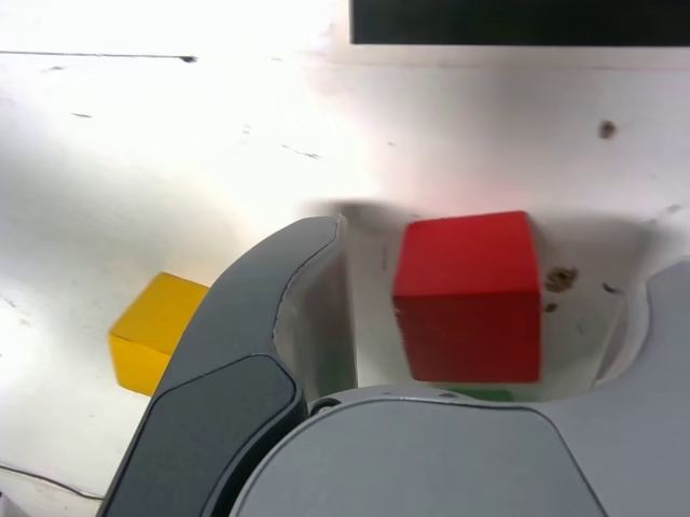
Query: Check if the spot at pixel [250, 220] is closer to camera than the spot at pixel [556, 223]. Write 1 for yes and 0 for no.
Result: 0
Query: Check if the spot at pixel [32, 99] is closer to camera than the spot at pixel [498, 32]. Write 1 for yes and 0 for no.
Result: 0
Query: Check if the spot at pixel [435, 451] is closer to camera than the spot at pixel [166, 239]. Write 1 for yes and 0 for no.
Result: 1
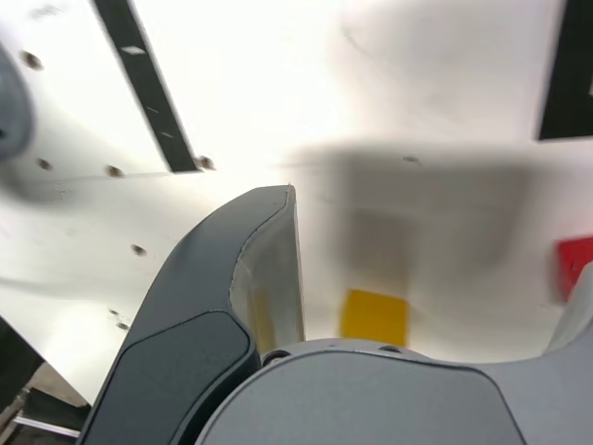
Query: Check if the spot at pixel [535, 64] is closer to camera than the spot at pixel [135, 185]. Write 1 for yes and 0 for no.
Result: 1
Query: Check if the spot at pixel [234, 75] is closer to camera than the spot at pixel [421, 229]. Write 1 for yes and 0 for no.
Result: 1
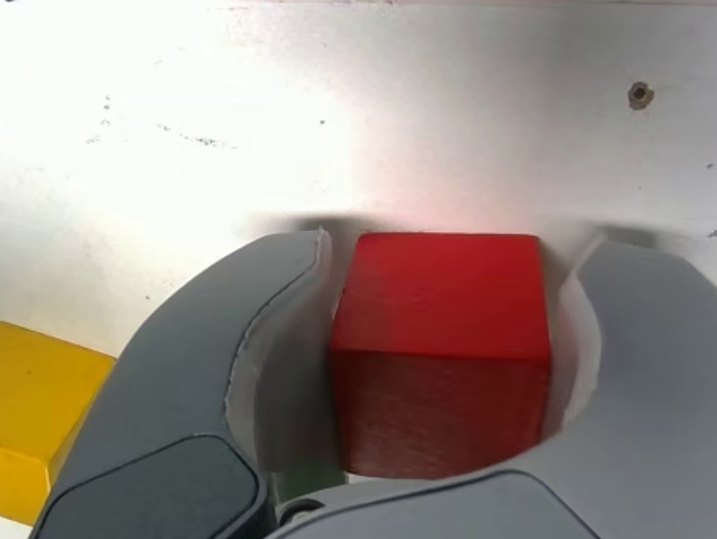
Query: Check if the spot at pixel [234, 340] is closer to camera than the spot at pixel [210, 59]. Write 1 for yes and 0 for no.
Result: 1
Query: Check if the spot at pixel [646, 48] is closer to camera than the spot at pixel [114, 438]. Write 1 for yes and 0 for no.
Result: 0
